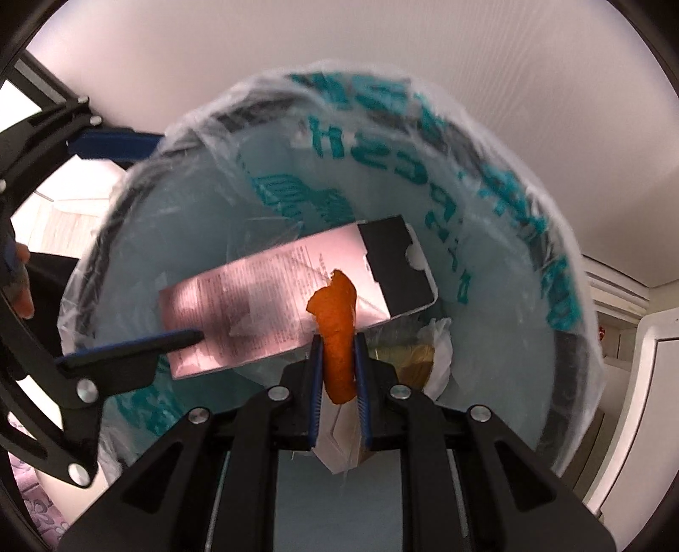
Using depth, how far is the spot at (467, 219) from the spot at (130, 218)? About 24.3cm.
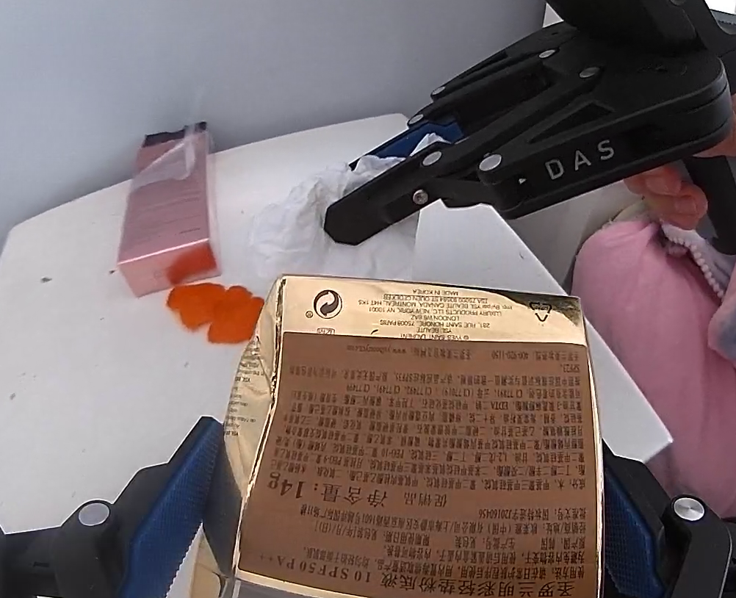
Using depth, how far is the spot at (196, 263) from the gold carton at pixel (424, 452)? About 20.7cm.
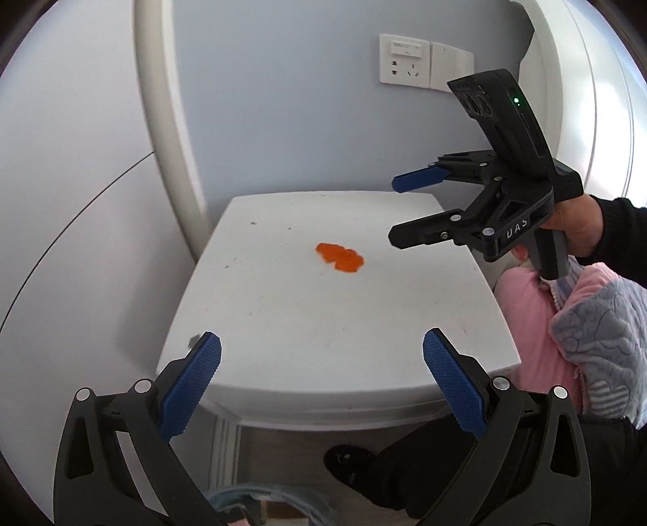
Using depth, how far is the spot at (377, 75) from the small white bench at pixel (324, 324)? About 36.5cm.
